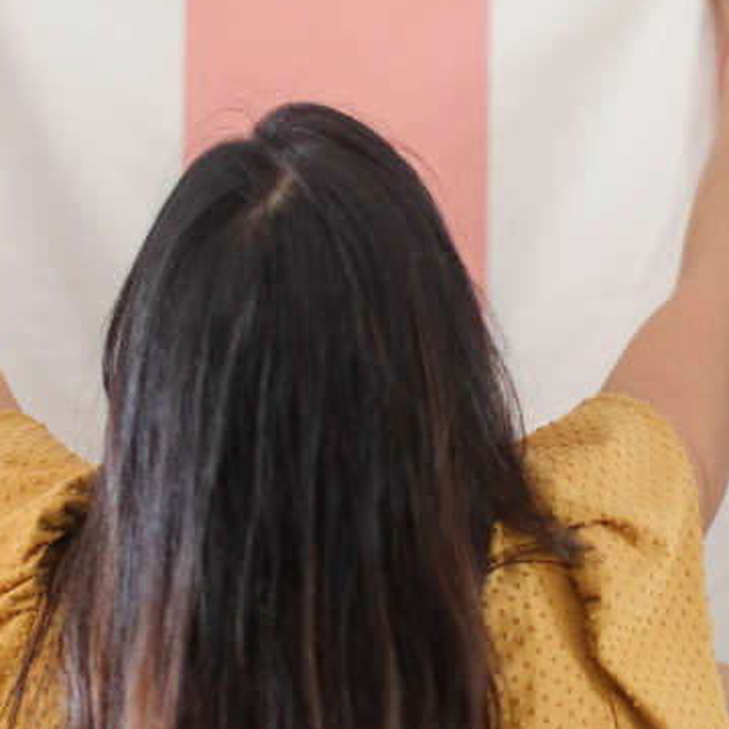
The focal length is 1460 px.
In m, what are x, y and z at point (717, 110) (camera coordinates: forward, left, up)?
(1.15, -0.28, 0.20)

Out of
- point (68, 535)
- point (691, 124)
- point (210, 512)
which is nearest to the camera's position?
point (210, 512)

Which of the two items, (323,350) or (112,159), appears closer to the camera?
(323,350)

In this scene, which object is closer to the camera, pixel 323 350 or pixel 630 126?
pixel 323 350

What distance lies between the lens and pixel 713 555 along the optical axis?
117cm

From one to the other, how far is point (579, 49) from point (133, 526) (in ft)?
2.07

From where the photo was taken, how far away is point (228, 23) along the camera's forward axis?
1159mm

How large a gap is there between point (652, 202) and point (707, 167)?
0.08m

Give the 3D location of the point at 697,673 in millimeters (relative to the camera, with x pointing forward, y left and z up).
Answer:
(779, -179, -165)

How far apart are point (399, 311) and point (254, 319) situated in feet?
0.23

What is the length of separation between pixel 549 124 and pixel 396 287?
19.9 inches

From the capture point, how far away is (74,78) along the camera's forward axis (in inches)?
45.7

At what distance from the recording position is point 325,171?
0.71m

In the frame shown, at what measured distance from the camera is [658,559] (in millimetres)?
757

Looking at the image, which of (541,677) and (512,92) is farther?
(512,92)

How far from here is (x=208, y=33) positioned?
1.16 meters

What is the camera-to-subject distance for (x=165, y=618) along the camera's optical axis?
26.8 inches

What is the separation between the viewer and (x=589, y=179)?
116cm

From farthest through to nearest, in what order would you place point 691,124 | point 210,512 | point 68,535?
point 691,124
point 68,535
point 210,512

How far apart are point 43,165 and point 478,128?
0.35 meters

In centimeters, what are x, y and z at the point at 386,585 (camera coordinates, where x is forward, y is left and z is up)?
(68, -1, -10)

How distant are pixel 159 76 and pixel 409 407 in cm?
56

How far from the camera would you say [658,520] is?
763 millimetres
